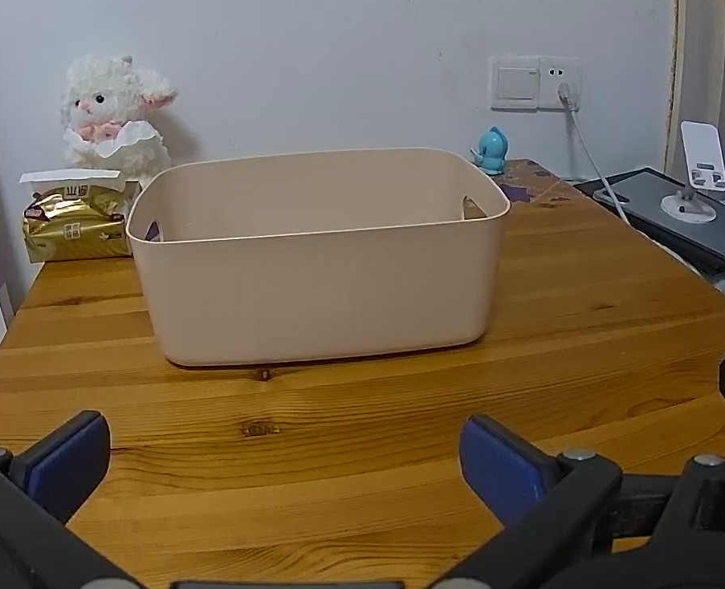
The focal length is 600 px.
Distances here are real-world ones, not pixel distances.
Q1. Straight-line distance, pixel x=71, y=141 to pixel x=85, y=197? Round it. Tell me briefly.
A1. Approximately 11 cm.

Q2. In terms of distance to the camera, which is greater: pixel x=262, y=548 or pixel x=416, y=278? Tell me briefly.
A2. Probably pixel x=416, y=278.

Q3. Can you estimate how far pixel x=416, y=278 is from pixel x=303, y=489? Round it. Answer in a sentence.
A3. It's about 17 cm.

